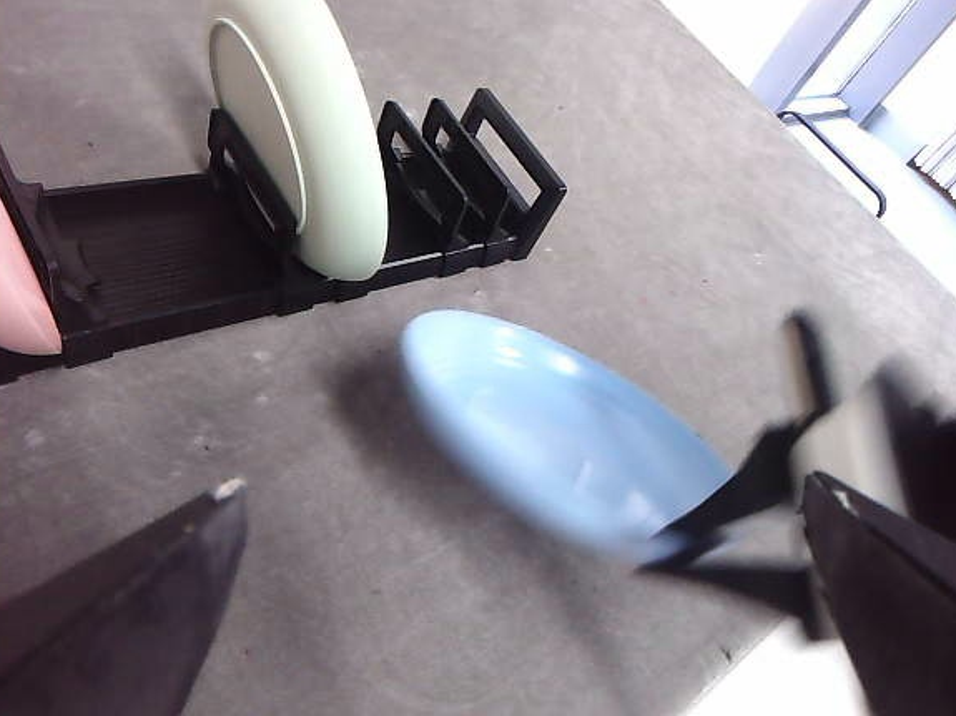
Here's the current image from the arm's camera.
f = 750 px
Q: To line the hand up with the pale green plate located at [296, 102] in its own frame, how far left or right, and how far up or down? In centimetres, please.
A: 11.2 to the left, 4.1 up
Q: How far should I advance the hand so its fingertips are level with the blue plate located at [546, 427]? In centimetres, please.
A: 28.6
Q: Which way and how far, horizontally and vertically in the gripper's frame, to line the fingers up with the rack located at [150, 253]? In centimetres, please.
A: 23.5 to the left, 5.6 down
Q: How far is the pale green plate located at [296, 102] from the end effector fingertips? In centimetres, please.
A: 29.8
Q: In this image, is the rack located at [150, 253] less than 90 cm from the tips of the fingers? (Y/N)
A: Y
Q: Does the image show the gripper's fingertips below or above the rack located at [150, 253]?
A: below
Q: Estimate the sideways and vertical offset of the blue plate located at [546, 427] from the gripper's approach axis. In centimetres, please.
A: 1.1 to the right, 14.4 down
